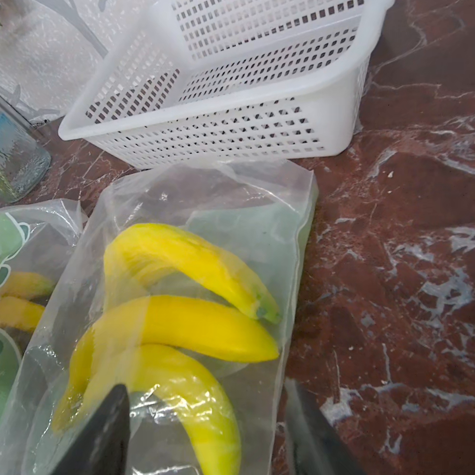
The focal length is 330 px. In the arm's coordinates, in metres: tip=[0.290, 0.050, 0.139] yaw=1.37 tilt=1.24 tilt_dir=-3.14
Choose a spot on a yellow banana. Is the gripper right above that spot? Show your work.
Yellow banana: pixel (152, 250)
Spot straight below the gripper: (326, 458)
Error right in the image: about -0.093 m
Error up in the image: about 0.124 m
Image right, in the arm's axes = (cos(yaw), sin(yaw)) = (cos(1.37), sin(1.37)) = (0.199, 0.980)
Image up, in the arm's axes = (-sin(yaw), cos(yaw)) = (-0.980, 0.199)
Move = error right * image right + error up * image up = -0.093 * (0.199, 0.980) + 0.124 * (-0.980, 0.199) = (-0.140, -0.066) m
New position = tip + move = (0.290, 0.050) + (-0.140, -0.066) = (0.150, -0.016) m
Distance to move = sqrt((-0.140)^2 + (-0.066)^2) = 0.155 m
Lined up (within 0.02 m)? 0.155 >= 0.02, so no
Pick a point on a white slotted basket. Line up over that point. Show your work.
White slotted basket: pixel (236, 71)
Spot straight below the gripper: (326, 458)
Error right in the image: about -0.026 m
Error up in the image: about 0.411 m
Image right, in the arm's axes = (cos(yaw), sin(yaw)) = (cos(1.37), sin(1.37)) = (0.199, 0.980)
Image up, in the arm's axes = (-sin(yaw), cos(yaw)) = (-0.980, 0.199)
Move = error right * image right + error up * image up = -0.026 * (0.199, 0.980) + 0.411 * (-0.980, 0.199) = (-0.408, 0.056) m
New position = tip + move = (0.290, 0.050) + (-0.408, 0.056) = (-0.118, 0.106) m
Distance to move = sqrt((-0.408)^2 + 0.056^2) = 0.412 m
Lined up before the move (within 0.02 m)? 0.412 >= 0.02, so no
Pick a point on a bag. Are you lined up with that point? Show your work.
Bag: pixel (16, 244)
Spot straight below the gripper: (326, 458)
Error right in the image: about -0.332 m
Error up in the image: about 0.220 m
Image right, in the arm's axes = (cos(yaw), sin(yaw)) = (cos(1.37), sin(1.37)) = (0.199, 0.980)
Image up, in the arm's axes = (-sin(yaw), cos(yaw)) = (-0.980, 0.199)
Move = error right * image right + error up * image up = -0.332 * (0.199, 0.980) + 0.220 * (-0.980, 0.199) = (-0.282, -0.282) m
New position = tip + move = (0.290, 0.050) + (-0.282, -0.282) = (0.008, -0.232) m
Distance to move = sqrt((-0.282)^2 + (-0.282)^2) = 0.399 m
Lined up (within 0.02 m)? 0.399 >= 0.02, so no
